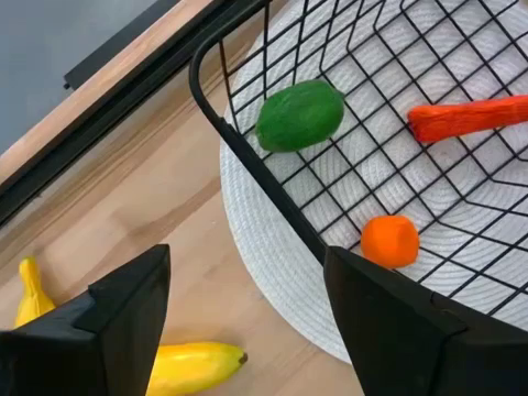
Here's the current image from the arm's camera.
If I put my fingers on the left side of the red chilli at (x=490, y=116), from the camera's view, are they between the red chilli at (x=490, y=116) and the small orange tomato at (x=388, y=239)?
yes
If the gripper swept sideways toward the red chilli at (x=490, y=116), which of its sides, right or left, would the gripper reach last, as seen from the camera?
right
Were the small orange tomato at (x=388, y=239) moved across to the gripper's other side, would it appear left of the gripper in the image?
yes
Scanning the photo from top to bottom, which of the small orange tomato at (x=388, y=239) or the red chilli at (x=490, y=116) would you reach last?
the small orange tomato
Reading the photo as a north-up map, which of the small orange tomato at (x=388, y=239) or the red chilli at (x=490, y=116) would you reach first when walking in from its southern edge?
the small orange tomato
